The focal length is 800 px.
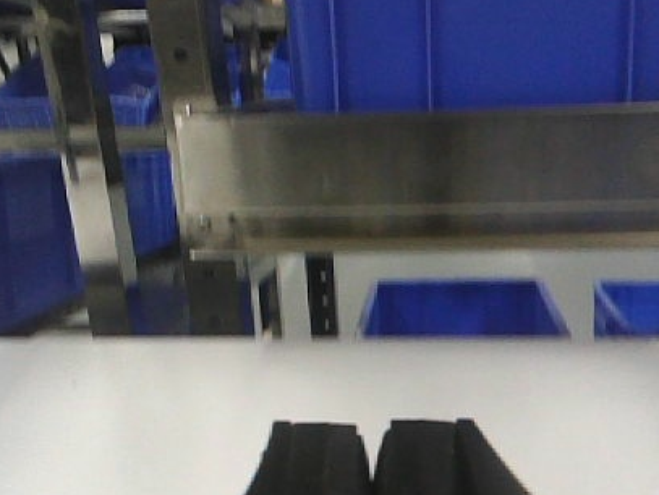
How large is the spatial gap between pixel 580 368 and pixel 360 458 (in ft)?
1.59

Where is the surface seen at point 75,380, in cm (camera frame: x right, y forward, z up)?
(-18.1, 58.1, -9.6)

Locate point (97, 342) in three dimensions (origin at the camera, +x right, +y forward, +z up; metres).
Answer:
(-0.180, 0.636, -0.074)

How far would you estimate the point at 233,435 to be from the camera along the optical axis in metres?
0.51

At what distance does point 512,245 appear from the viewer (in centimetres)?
57.9

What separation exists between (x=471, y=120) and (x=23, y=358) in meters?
0.38

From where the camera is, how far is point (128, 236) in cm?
75.0

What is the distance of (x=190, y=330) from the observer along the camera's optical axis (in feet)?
2.55

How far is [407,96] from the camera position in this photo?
0.56 meters

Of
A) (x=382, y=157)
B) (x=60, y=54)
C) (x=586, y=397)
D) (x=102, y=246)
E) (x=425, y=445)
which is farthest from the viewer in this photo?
(x=102, y=246)

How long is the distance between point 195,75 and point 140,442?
32.8cm

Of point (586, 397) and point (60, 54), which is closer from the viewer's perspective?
point (586, 397)

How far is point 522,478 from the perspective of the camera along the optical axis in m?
0.46

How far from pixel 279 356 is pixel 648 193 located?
11.36 inches

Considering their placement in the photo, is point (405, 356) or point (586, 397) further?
point (405, 356)

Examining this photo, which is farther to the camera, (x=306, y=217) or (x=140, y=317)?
(x=140, y=317)

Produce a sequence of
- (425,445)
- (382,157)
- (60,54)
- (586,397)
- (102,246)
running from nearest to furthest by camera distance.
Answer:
(425,445) → (586,397) → (382,157) → (60,54) → (102,246)

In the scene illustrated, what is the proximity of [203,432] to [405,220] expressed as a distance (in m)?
0.20

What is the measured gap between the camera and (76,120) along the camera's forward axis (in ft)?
2.28

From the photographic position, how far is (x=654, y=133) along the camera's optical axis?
1.752 feet

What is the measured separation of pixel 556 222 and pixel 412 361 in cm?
14.4

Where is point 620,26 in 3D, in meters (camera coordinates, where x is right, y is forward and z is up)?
(0.194, 0.530, 0.147)

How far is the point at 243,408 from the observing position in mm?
534
